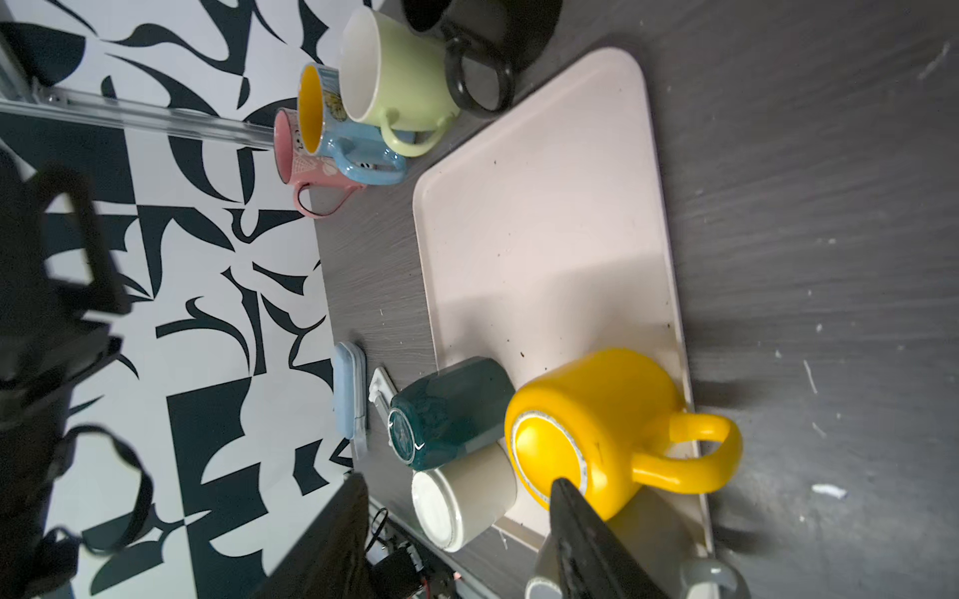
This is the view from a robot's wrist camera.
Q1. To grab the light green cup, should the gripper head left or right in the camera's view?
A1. left

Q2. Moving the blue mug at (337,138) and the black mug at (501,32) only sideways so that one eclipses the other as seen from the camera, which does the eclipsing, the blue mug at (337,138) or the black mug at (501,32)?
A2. the black mug

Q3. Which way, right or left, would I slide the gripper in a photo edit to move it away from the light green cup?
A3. right

